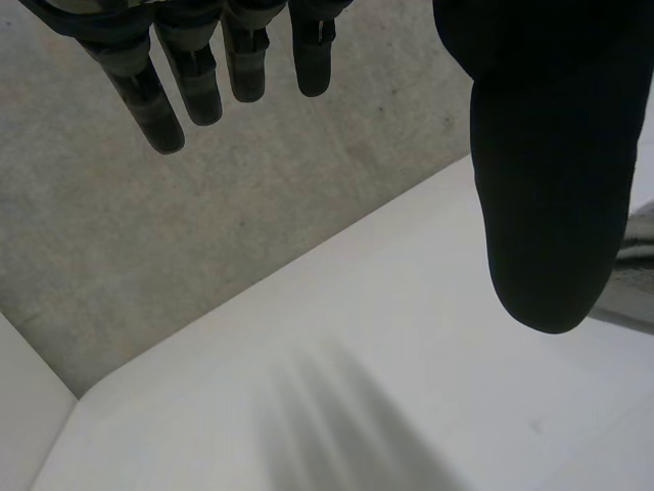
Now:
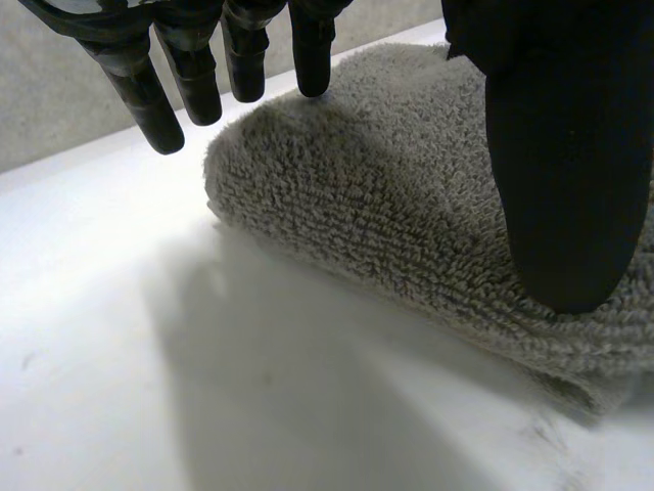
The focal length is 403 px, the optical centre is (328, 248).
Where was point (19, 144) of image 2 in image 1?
[281, 250]
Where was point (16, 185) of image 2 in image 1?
[291, 283]
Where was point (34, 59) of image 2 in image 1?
[291, 183]
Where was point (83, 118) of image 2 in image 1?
[323, 220]
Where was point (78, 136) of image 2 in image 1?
[320, 236]
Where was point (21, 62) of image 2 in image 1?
[284, 187]
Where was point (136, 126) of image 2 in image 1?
[362, 220]
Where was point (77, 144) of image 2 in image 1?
[319, 243]
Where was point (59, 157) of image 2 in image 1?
[310, 255]
